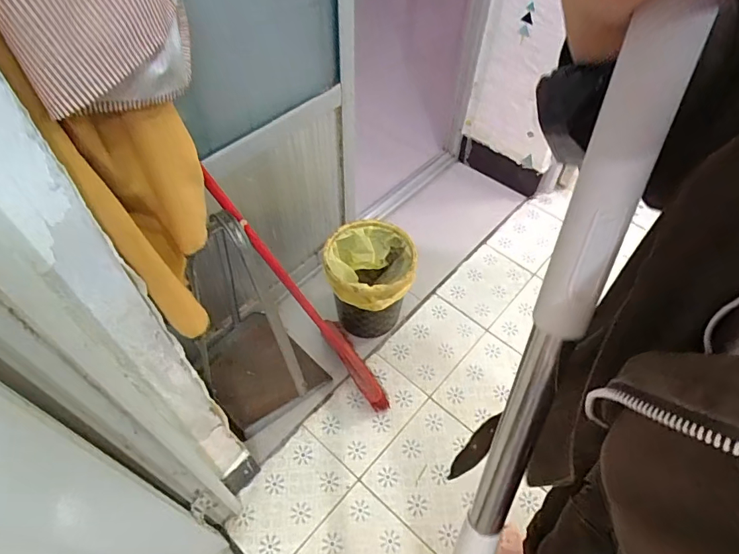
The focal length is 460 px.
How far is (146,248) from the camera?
0.537m

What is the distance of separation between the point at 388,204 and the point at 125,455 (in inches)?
54.04

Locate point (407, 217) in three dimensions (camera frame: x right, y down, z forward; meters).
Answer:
(0.150, -0.234, 1.822)

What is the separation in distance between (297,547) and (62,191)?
1.008 metres

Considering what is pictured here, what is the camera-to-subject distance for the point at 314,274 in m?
1.579

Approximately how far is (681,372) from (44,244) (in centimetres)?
49.4

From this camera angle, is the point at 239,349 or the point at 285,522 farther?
the point at 239,349

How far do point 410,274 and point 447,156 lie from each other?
0.975 metres

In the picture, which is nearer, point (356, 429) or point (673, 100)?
point (673, 100)

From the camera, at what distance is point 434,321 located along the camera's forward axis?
4.952 ft

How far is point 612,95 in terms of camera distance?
0.202m

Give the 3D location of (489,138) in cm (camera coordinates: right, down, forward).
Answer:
(50.4, -58.2, 194.5)

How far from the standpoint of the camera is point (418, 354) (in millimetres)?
1435

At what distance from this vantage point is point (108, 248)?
49.1cm

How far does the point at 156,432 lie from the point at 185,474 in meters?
0.178

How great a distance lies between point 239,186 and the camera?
1.122 metres

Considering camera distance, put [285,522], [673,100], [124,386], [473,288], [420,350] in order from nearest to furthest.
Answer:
[673,100] → [124,386] → [285,522] → [420,350] → [473,288]

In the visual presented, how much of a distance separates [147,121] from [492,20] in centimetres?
151.9

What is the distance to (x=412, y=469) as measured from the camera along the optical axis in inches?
48.12

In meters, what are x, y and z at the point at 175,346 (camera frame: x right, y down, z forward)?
(-0.282, 0.102, 0.672)

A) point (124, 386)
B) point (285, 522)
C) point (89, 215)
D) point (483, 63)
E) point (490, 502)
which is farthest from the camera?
point (483, 63)

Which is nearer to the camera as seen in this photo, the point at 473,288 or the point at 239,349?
the point at 239,349

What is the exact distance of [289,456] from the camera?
1.236 metres
